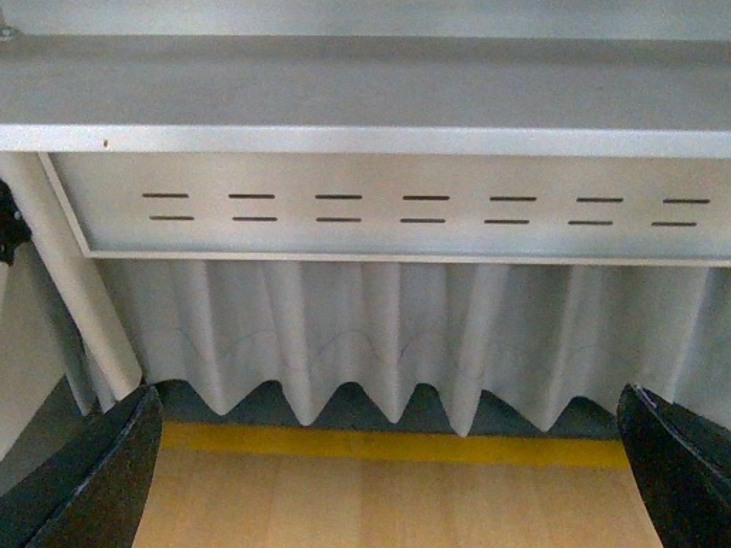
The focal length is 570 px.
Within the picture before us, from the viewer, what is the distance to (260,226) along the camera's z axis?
60.1cm

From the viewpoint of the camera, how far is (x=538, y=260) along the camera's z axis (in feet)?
2.07

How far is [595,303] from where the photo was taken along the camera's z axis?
0.72 meters

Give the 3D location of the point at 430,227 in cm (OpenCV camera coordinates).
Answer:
(6.9, -4.9, 60.8)

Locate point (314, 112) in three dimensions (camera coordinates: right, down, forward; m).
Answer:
(-0.034, -0.107, 0.375)

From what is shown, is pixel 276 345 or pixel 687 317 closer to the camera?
pixel 687 317

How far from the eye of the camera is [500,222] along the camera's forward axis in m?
0.60

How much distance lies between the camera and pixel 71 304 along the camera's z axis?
1.946ft

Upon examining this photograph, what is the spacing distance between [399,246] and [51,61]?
0.37 m

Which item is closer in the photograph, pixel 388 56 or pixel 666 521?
pixel 666 521

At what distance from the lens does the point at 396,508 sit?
736mm

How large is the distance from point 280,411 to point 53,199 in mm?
438

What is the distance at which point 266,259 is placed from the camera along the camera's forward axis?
616mm

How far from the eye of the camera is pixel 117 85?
40.9 centimetres

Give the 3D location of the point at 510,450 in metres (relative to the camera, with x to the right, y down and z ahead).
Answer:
(0.206, 0.252, 0.822)

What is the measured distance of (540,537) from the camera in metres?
0.71

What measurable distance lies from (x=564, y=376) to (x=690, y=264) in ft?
0.70

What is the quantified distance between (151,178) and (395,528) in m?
0.51

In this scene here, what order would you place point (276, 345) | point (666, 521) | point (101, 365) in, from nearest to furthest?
point (666, 521) → point (101, 365) → point (276, 345)

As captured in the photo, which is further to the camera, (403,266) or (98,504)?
(403,266)

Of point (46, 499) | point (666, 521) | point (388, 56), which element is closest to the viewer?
point (46, 499)

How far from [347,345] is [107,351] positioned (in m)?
0.29

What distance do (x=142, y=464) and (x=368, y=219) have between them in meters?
0.52
